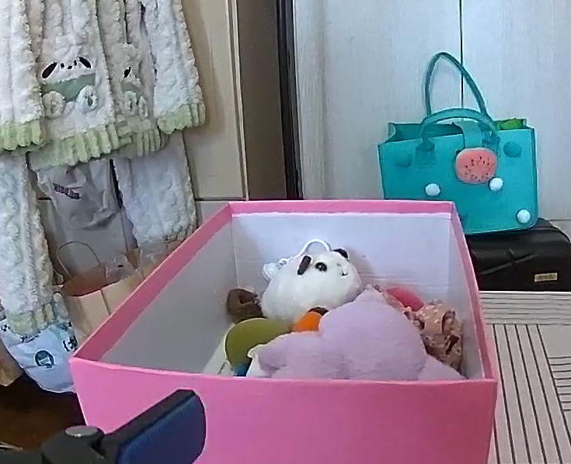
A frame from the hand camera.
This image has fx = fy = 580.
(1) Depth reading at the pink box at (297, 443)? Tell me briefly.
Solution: Maybe 25.2 cm.
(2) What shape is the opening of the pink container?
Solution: It is rectangular.
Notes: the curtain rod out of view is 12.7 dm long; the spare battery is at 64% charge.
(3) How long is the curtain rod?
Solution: The curtain rod is 12.7 dm long.
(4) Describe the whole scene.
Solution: An open pink box with a pale interior holds several plush toys, including a purple one and a white one with dark ears. Fluffy white garments with green trim hang on the left, and a teal bag with white pom-poms sits on something black at the right. Part of a dark gripper shows at the lower left.
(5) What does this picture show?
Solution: A pink box full of soft toys stands in a room, with fluffy white clothes hanging on the left and a teal bag in the background.
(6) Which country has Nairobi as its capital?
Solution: Nairobi is the capital of Kenya.
